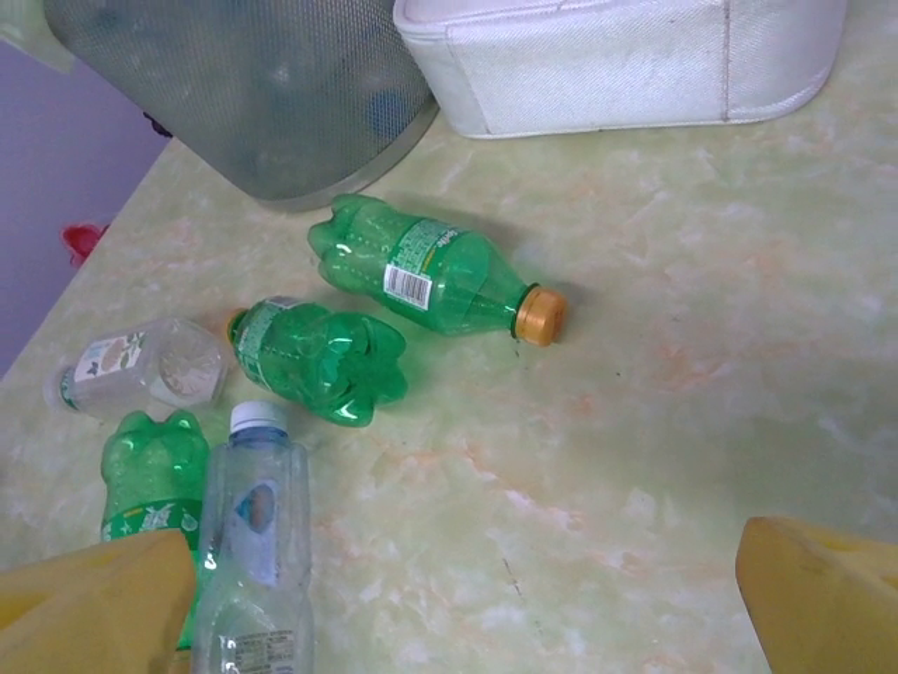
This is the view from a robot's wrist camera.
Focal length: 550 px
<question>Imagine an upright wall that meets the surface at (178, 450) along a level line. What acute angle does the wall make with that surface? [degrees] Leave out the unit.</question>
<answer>20</answer>
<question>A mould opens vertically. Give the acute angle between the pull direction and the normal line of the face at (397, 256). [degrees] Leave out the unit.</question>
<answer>15</answer>
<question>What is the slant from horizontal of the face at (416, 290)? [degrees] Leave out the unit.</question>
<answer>42</answer>
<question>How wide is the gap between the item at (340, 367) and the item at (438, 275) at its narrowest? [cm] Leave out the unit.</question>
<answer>1.1</answer>
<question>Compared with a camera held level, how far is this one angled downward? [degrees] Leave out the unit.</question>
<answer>54</answer>
